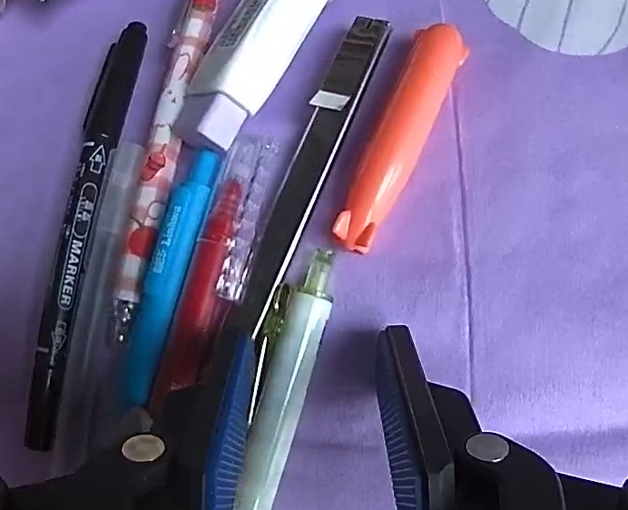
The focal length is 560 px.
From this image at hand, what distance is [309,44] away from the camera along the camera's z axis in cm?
16.0

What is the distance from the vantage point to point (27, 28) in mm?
194

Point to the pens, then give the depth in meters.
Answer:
[178,230], 0.143 meters

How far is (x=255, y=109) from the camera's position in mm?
147

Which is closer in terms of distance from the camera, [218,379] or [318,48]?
[218,379]

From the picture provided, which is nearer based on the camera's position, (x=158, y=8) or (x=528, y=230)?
(x=528, y=230)

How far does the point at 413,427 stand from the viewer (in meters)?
0.085

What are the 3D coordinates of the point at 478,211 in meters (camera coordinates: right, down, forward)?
(0.041, -0.010, 0.135)

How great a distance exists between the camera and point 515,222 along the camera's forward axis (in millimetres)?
132

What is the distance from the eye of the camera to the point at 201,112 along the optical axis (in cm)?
14.5

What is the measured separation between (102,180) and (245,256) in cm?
5.2

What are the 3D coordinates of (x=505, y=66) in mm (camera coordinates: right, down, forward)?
(54, -52, 145)

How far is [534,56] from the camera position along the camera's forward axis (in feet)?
0.472

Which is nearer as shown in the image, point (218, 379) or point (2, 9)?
point (218, 379)

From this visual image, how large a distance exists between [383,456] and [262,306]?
4.6 centimetres

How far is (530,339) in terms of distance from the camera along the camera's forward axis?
123 millimetres

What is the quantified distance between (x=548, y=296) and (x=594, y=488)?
2.37 inches

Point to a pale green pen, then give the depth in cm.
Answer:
(279, 397), 12.6 cm

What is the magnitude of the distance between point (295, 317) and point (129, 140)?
0.080 meters
